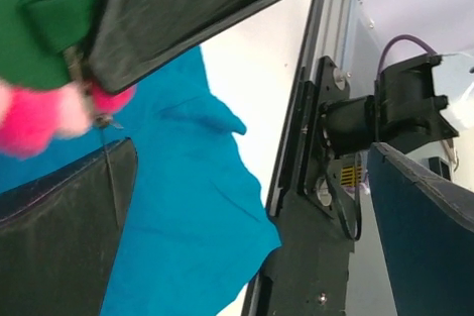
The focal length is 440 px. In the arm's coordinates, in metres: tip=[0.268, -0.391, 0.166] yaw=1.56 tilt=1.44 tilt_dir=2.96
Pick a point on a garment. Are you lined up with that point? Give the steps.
Garment: pixel (201, 238)
Where the gripper would land, going straight down: (31, 206)
Offset right in the image ≈ 0.129 m
Offset up in the image ≈ 0.002 m
Image right, in the arm's axes = (cos(yaw), sin(yaw)) = (cos(1.56), sin(1.56)) = (0.011, 1.000)
Image up, in the arm's axes = (-sin(yaw), cos(yaw)) = (-1.000, 0.011)
Move = offset right · image right + offset up · image up = 0.129 · (0.011, 1.000) + 0.002 · (-1.000, 0.011) = (-0.001, 0.129) m
New position = tip + move = (0.268, -0.391) + (-0.001, 0.129) = (0.267, -0.262) m
Length of the move = √((-0.001)² + 0.129²) = 0.129 m
Lined up (within 0.02 m)? 0.129 ≥ 0.02, so no
